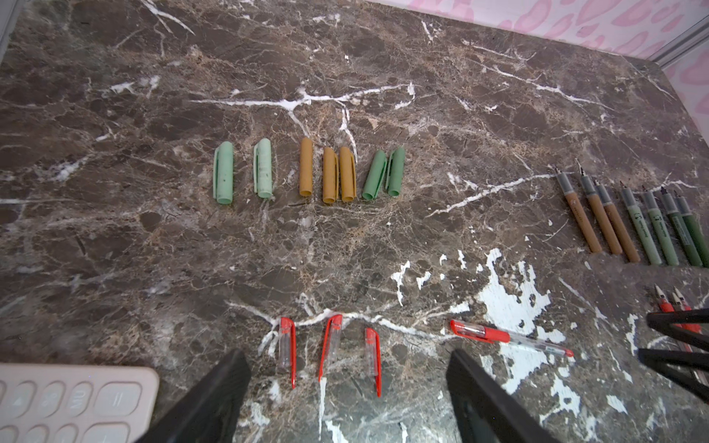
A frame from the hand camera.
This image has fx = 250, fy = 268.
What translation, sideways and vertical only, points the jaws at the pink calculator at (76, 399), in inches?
left 6.7 inches, then down 3.1 inches
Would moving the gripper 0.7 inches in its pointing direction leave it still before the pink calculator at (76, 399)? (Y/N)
Y
